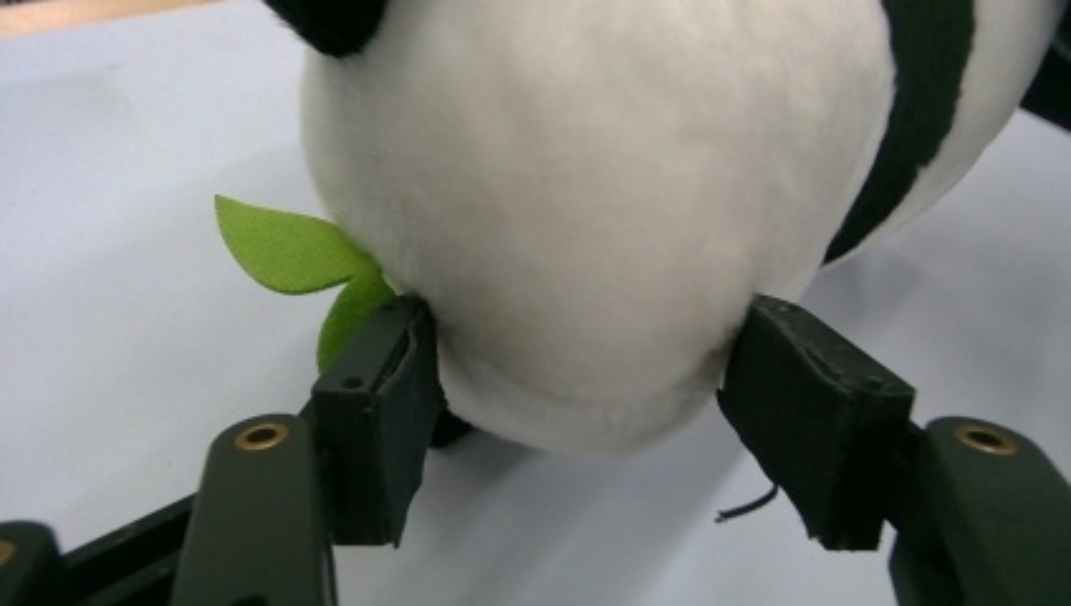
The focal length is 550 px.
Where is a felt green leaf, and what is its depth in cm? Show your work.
Location: (296, 253)
Edge pixels: (225, 238), (378, 272)
Size in the image = √((378 − 225)² + (272 − 238)²) = 157 px
True size ≈ 2.7 cm
Depth = focal length × true size ÷ size in the image = 550 × 2.7 ÷ 157 = 9.5 cm
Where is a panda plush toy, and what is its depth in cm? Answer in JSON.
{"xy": [599, 165], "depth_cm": 8.8}
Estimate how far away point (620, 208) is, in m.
0.092
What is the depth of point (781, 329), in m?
0.084
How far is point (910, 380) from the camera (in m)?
0.205
